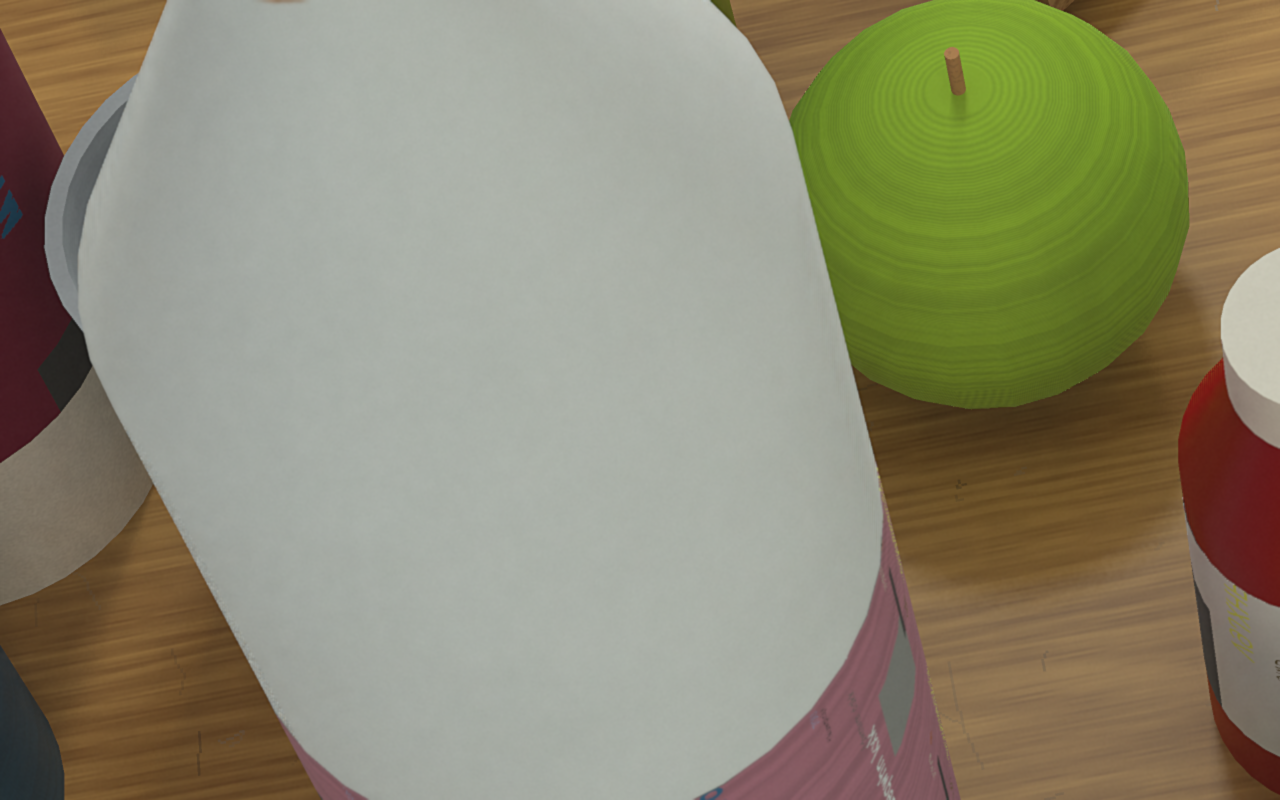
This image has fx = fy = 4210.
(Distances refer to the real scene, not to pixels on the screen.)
**Judging from the image, how far is point <859, 11> from point <599, 220>?**
0.340 metres.

**How far back from the lens is point <1208, 603>?**
0.663 metres.

**Depth reading at point <1252, 471>?**
0.627 metres.

